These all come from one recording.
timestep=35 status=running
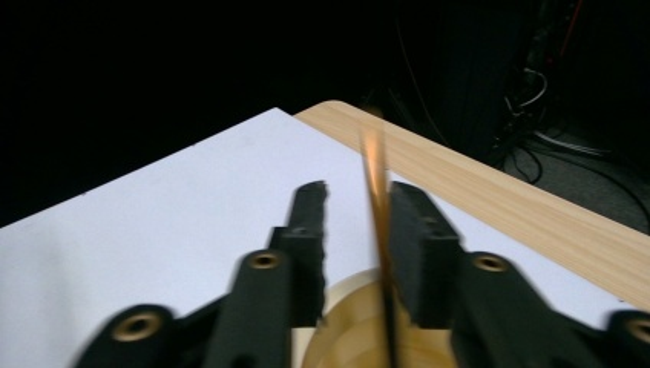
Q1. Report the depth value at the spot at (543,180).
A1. roughly 1.238 m

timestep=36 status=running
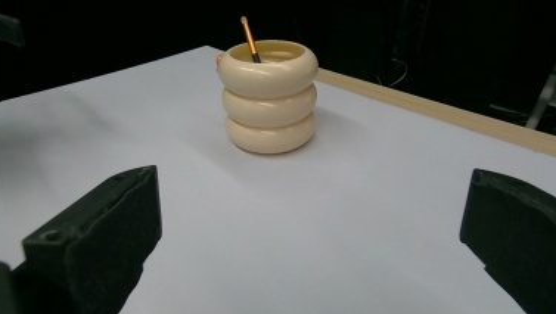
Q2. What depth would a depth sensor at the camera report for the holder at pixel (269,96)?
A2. roughly 0.300 m

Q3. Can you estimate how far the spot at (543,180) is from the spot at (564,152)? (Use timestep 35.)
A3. roughly 0.222 m

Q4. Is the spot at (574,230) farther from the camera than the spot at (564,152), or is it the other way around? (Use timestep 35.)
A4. the spot at (564,152)

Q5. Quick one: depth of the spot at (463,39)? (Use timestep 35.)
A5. roughly 1.064 m

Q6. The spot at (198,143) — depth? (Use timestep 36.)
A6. roughly 0.368 m

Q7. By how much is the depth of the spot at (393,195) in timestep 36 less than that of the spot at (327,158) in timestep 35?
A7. 0.076 m

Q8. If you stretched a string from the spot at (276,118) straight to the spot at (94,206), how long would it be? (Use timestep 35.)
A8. roughly 0.228 m

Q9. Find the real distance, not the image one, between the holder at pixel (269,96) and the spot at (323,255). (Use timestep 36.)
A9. roughly 0.151 m

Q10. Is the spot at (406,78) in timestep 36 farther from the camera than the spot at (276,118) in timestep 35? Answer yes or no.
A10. yes

